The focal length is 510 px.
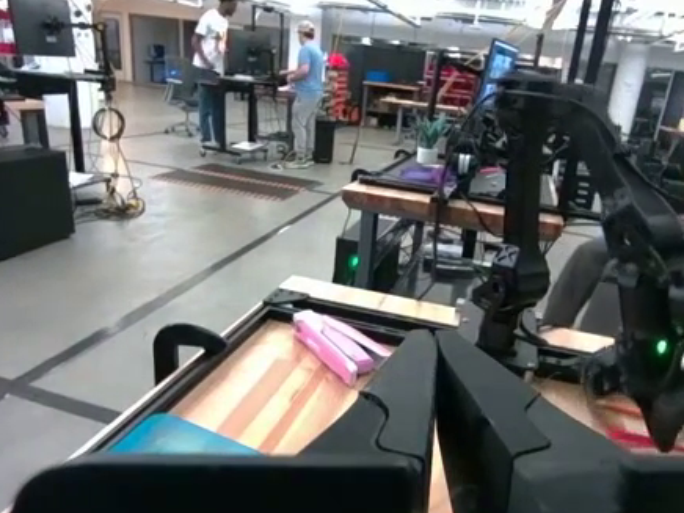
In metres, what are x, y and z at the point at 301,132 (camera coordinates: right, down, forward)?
(-0.425, -1.366, 5.715)

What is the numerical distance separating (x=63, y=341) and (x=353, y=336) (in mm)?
2132

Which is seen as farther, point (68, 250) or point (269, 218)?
point (269, 218)

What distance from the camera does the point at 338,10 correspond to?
5465 millimetres

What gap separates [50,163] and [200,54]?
252.7 centimetres

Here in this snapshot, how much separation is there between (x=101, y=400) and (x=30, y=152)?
202.2 cm

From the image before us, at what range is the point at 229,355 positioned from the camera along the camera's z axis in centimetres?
74.5

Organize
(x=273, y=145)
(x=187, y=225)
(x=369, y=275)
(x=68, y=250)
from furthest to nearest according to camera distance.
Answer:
(x=273, y=145) → (x=187, y=225) → (x=68, y=250) → (x=369, y=275)

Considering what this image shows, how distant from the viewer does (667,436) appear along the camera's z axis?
0.515 meters

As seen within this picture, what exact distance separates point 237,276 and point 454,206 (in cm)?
181.7

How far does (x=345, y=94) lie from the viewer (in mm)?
5650

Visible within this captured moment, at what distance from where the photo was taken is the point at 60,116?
448.6cm

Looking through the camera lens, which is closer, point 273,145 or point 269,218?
point 269,218

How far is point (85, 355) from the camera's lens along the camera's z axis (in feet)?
7.677

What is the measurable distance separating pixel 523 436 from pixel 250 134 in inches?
250.84

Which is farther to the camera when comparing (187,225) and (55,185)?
(187,225)

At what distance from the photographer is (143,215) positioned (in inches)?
166.69

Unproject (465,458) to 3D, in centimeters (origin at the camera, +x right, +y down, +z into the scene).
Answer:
(1.9, 3.1, 7.5)

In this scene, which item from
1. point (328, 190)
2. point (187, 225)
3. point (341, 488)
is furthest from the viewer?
point (328, 190)

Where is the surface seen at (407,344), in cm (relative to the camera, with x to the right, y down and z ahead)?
(1.2, 1.6, 9.4)

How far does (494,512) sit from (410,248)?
111.63 inches

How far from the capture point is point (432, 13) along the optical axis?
5.101 meters

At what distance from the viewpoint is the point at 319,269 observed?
3451mm
